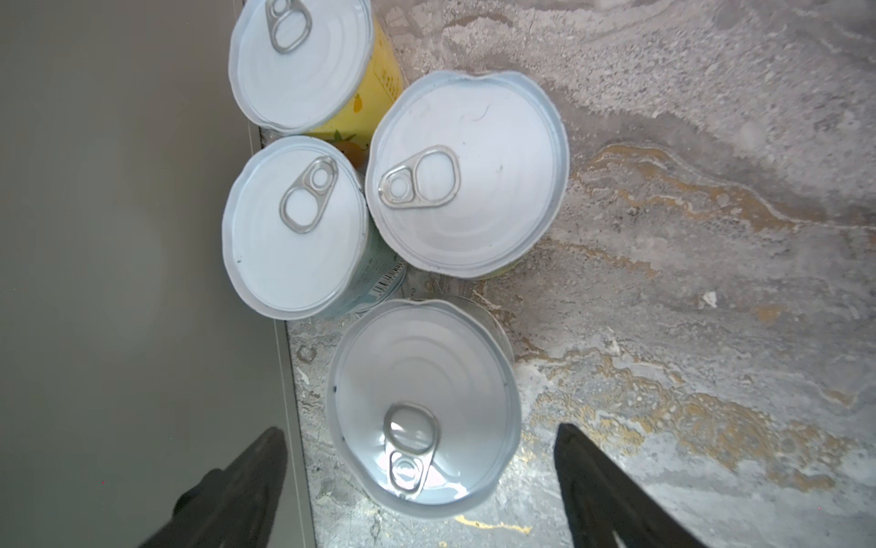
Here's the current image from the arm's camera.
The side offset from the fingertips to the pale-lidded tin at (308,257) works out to 4 centimeters left.
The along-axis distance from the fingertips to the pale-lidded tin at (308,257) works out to 6 centimeters.
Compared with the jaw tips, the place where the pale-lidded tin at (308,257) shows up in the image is higher.
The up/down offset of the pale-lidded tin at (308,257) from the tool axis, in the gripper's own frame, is 3 centimeters up.
